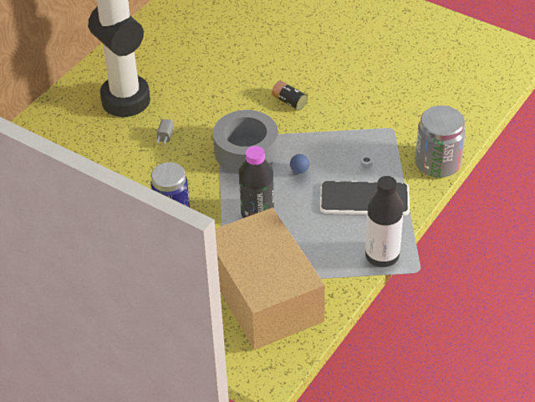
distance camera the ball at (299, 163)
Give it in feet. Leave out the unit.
7.0

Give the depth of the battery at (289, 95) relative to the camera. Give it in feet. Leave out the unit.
7.5

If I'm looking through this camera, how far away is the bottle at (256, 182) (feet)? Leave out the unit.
6.6

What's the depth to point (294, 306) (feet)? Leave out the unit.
6.2

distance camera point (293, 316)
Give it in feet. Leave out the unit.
6.2

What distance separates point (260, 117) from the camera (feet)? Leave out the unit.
7.2

